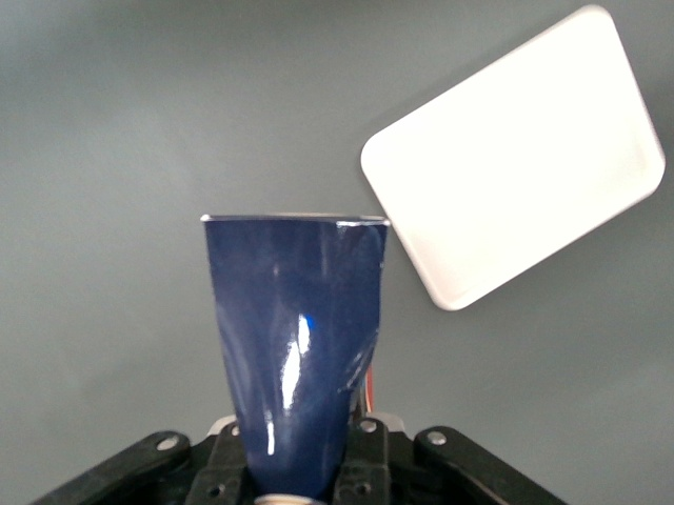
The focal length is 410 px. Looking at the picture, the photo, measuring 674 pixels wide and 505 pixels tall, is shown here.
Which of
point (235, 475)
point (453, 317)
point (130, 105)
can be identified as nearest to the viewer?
point (235, 475)

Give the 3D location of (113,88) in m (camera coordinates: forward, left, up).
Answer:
(0.472, 0.264, 0.197)

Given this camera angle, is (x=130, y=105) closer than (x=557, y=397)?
Yes

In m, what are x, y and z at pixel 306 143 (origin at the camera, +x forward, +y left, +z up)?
(0.508, 0.041, 0.143)

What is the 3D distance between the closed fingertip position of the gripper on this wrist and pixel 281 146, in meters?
0.397

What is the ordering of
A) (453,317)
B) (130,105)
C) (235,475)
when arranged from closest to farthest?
(235,475), (130,105), (453,317)

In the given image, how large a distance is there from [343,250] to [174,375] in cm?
54.4

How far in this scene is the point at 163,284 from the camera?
52.7cm

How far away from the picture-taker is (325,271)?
87 millimetres

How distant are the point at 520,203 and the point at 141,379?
565 mm

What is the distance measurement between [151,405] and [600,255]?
26.15 inches

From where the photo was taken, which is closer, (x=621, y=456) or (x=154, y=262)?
(x=154, y=262)

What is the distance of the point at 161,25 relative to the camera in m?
0.464

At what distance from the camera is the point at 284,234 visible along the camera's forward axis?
0.085 m

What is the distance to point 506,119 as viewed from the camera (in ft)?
1.720

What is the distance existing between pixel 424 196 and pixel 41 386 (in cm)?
56.3

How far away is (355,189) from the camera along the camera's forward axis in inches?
20.66

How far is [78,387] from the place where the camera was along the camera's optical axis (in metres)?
0.542

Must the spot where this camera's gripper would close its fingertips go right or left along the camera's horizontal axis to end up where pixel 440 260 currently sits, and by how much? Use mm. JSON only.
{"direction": "right", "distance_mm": 148}

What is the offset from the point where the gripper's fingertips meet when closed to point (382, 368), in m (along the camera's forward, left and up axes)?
(0.411, -0.072, -0.104)

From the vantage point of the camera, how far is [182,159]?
497mm

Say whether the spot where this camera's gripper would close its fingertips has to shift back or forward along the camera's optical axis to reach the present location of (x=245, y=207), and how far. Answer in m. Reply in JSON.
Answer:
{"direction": "forward", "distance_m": 0.352}

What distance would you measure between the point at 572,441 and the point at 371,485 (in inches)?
27.41

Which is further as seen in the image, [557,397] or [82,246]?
[557,397]

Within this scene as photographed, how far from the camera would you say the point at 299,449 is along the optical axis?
8.6 cm

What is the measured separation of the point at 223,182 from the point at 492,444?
545mm

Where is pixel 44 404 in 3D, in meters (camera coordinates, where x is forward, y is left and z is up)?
(0.541, 0.394, -0.196)
